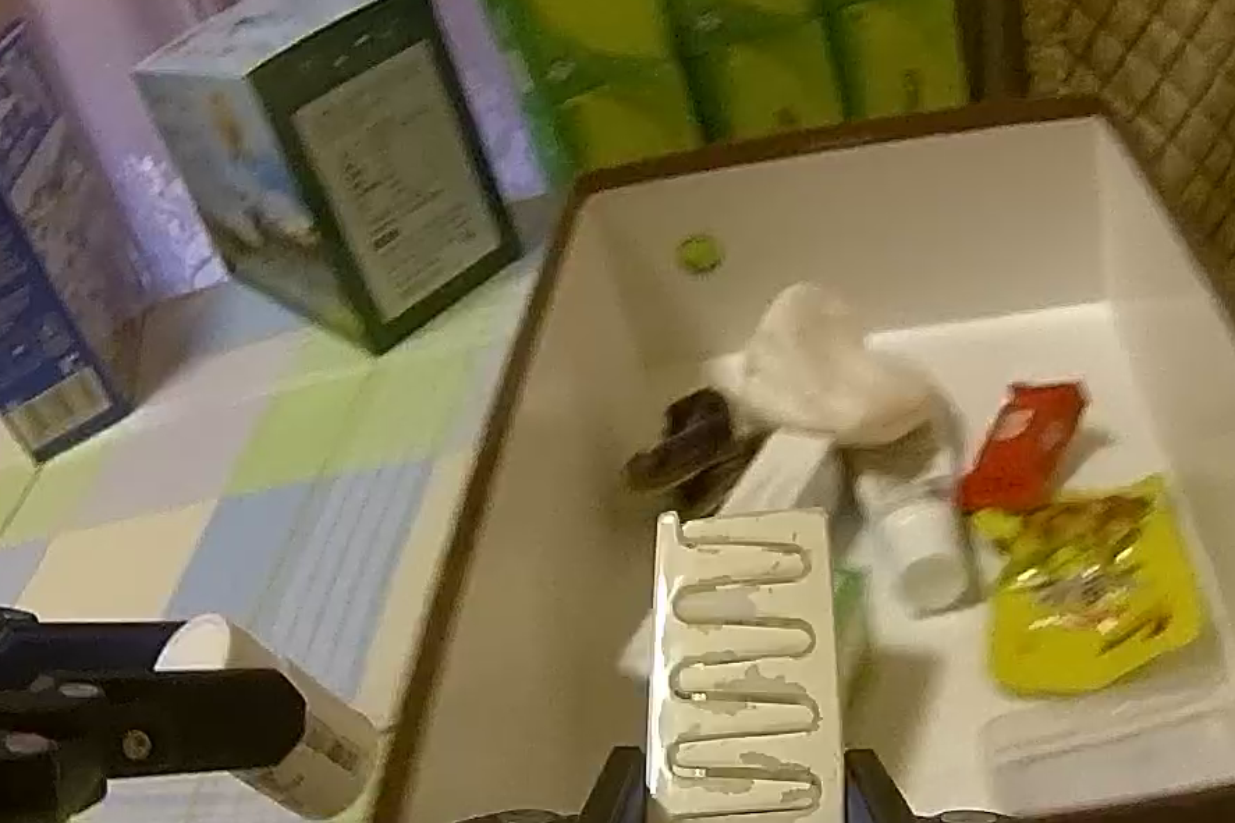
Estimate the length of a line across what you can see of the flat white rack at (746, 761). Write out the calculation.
True span ≈ 2.5 cm
Edge pixels: (646, 781), (842, 784)
Span in pixels = √((842 − 646)² + (784 − 781)²) = 196 px
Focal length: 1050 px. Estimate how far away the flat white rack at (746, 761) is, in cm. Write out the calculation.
Distance from the camera = focal length × true span ÷ span in pixels = 1050 × 2.5 ÷ 196 = 13.4 cm
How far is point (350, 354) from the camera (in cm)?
63.3
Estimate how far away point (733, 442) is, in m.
0.434
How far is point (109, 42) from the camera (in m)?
1.348
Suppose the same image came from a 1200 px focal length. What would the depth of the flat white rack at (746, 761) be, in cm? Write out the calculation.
Distance from the camera = focal length × true span ÷ span in pixels = 1200 × 2.5 ÷ 196 = 15.3 cm
